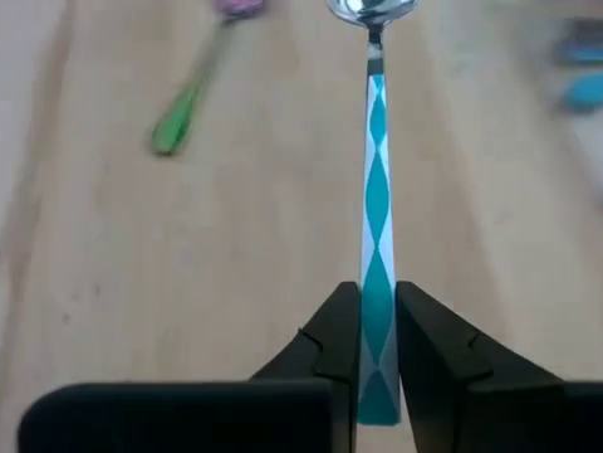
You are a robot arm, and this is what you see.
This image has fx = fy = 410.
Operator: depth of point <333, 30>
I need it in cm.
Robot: ~22.3cm
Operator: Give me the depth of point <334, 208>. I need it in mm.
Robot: ~178mm
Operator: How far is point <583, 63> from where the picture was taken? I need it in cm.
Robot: ~23.0cm
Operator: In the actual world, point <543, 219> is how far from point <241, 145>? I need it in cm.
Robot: ~14.6cm
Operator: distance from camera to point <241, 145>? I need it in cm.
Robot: ~18.8cm
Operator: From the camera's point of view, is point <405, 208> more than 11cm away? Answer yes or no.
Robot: yes
